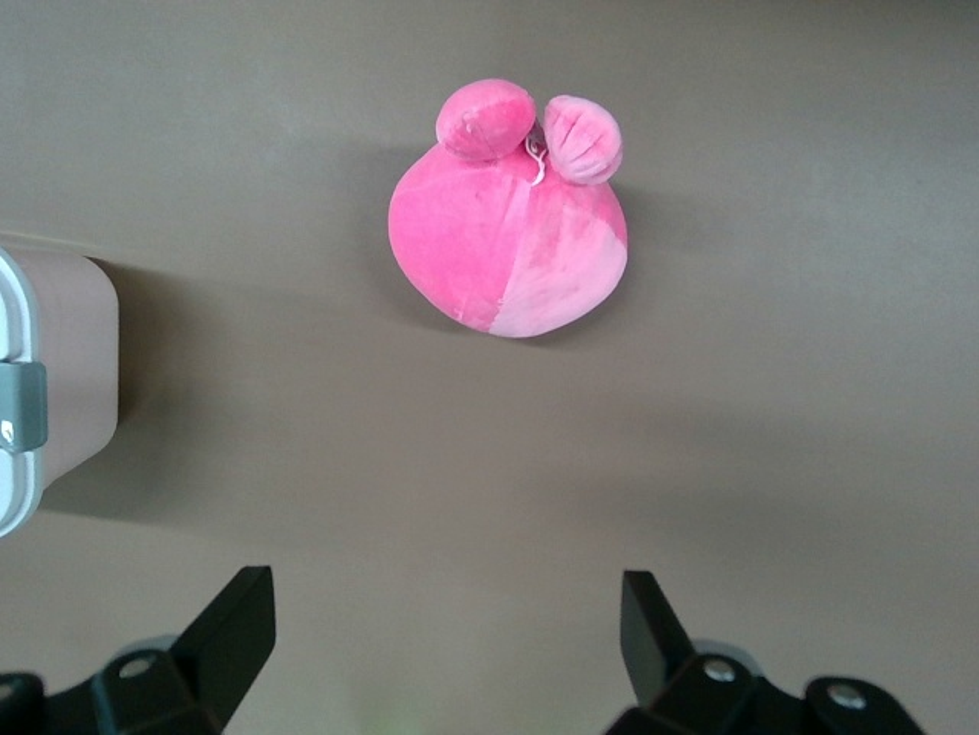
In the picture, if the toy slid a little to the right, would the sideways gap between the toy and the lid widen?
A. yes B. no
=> A
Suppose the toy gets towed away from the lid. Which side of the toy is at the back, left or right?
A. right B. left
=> B
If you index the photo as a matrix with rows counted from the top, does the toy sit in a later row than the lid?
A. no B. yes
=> A
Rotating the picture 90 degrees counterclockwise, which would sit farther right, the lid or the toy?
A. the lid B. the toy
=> A
